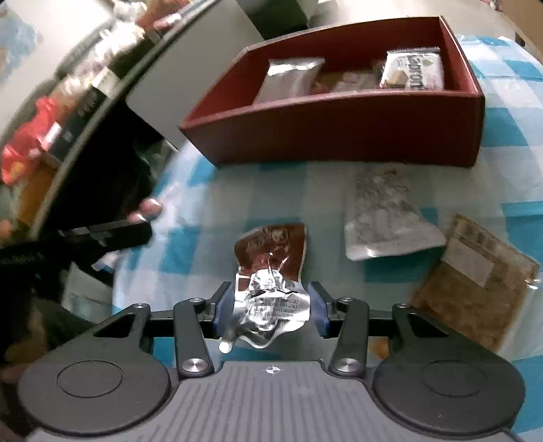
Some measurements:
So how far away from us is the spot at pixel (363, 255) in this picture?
approximately 0.152 metres
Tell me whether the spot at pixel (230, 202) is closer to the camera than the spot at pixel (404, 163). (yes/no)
no
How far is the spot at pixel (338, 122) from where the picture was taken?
approximately 0.180 metres
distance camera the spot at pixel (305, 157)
approximately 0.234 metres
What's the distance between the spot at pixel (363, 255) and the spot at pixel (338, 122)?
approximately 0.099 metres
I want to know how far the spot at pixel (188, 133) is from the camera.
approximately 0.260 metres
